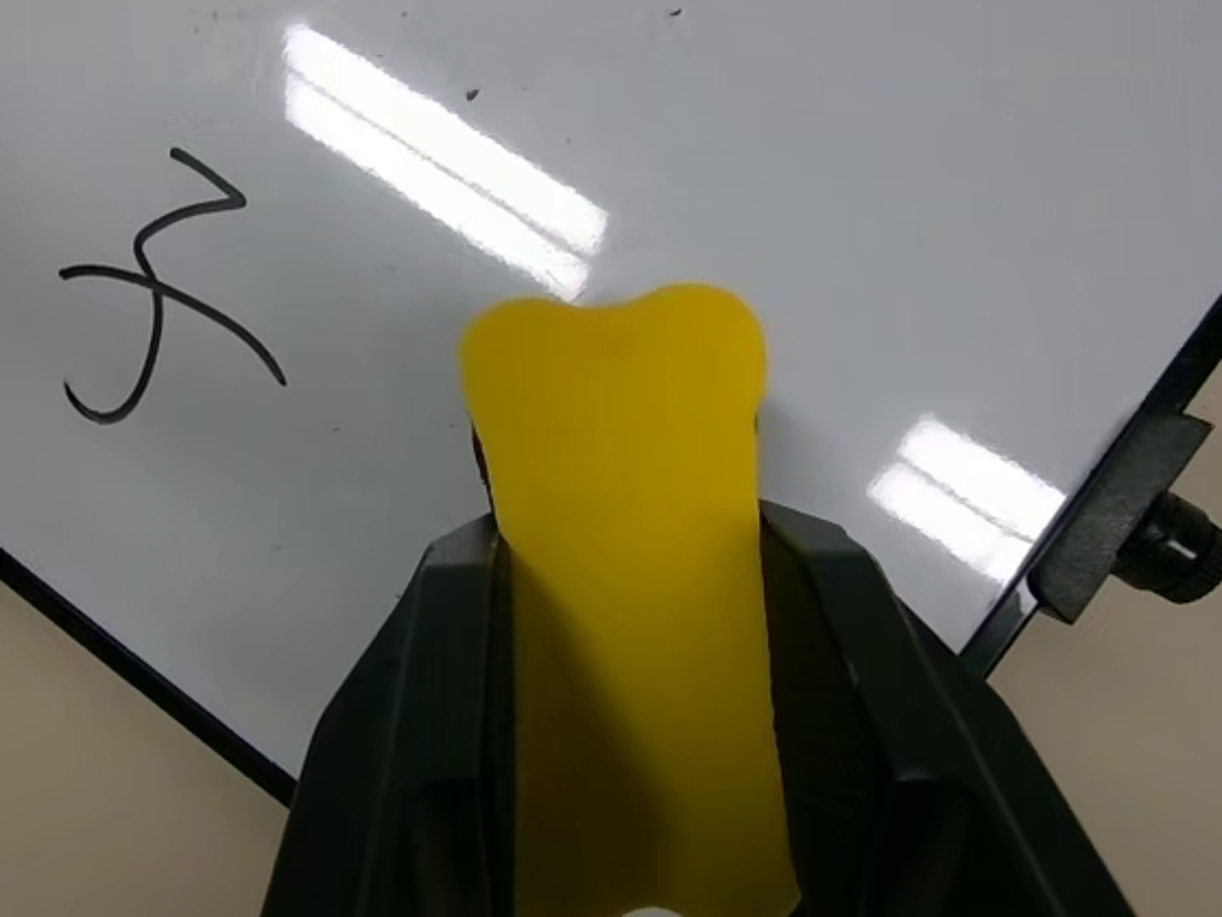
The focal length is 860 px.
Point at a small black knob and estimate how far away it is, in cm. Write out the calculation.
Pixel: (1175, 536)
Opposite edges: (1152, 592), (1205, 517)
Apparent size = √((1205 − 1152)² + (592 − 517)²) = 92 px
Actual size ≈ 1.3 cm
Distance = focal length × actual size ÷ apparent size = 860 × 1.3 ÷ 92 = 12.2 cm
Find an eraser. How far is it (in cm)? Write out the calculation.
Pixel: (618, 487)
Opposite edges: (607, 307), (666, 909)
Apparent size = √((666 − 607)² + (909 − 307)²) = 605 px
Actual size ≈ 6.4 cm
Distance = focal length × actual size ÷ apparent size = 860 × 6.4 ÷ 605 = 9.1 cm
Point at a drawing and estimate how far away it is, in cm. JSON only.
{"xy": [162, 311], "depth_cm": 14.8}
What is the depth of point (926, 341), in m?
0.13
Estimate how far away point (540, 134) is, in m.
0.14
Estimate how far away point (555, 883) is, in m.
0.09
